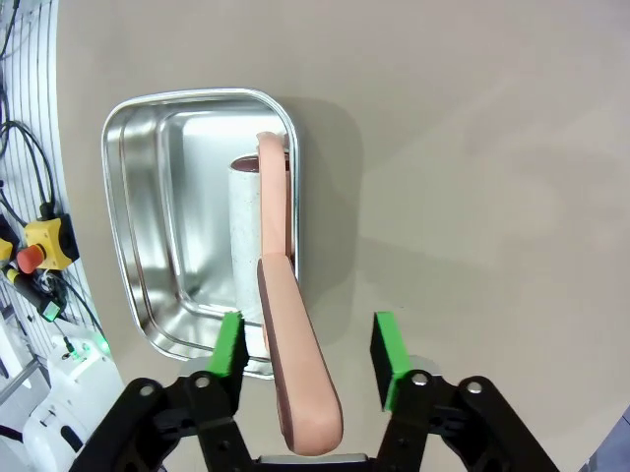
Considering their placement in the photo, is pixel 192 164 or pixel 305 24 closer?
pixel 305 24

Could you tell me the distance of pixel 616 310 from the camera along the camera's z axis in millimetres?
217

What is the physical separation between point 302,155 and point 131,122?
0.378ft

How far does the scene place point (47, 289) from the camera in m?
0.534

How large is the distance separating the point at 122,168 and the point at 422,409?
221 mm

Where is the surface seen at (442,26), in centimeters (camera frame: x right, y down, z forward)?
(7.6, -13.0, 17.7)

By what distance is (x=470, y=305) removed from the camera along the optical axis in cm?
24.3

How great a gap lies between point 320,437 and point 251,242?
0.420ft

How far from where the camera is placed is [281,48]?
0.202m

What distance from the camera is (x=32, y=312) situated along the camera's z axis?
0.633 m

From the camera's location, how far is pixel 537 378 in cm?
25.6

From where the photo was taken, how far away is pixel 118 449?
7.0cm

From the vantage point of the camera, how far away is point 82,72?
0.759 feet

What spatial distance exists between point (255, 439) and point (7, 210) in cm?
64.7

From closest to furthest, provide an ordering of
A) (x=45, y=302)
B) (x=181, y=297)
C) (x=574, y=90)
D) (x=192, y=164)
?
(x=574, y=90) → (x=192, y=164) → (x=181, y=297) → (x=45, y=302)

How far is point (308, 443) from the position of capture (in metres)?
0.100

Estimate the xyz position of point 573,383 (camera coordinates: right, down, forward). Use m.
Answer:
(0.239, 0.131, 0.252)

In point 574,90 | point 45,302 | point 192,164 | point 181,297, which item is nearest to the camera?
point 574,90

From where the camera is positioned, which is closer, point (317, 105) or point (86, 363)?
point (317, 105)

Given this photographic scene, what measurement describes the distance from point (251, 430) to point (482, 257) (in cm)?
29.8

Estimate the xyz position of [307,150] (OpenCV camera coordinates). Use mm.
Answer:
(-5, -60, 225)

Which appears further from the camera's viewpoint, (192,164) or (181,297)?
(181,297)

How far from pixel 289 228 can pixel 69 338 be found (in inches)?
26.29
